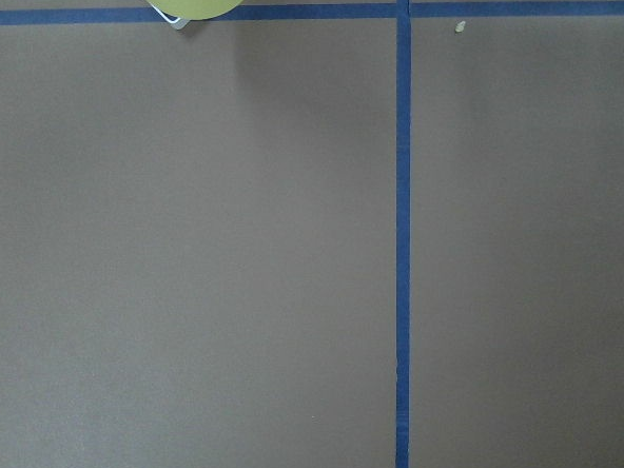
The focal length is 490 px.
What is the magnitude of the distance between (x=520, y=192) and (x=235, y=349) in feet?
0.781

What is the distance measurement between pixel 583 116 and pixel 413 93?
12.3cm

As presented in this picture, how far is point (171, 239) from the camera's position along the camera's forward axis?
35.5cm

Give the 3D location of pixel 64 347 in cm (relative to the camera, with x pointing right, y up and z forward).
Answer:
(-18.4, -8.5, 36.3)

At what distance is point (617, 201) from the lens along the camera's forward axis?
0.360 meters

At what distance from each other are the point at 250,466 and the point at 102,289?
0.175 meters

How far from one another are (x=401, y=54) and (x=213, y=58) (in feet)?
0.430

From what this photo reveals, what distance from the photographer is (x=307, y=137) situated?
1.145ft

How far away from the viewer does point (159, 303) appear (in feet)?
1.183

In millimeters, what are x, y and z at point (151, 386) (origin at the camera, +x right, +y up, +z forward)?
(-121, -115, 368)

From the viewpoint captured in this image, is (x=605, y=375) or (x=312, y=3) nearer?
(x=312, y=3)

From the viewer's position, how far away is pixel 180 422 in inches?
14.62

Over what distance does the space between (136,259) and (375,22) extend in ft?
0.787

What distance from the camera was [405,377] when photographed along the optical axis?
0.371m

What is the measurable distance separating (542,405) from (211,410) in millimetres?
252

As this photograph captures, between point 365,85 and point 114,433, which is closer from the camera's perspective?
point 365,85

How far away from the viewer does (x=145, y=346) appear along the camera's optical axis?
14.33 inches

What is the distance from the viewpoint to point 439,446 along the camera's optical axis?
1.241 feet

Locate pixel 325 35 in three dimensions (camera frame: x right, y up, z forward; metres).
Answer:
(0.009, 0.138, 0.341)

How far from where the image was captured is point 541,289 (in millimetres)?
366
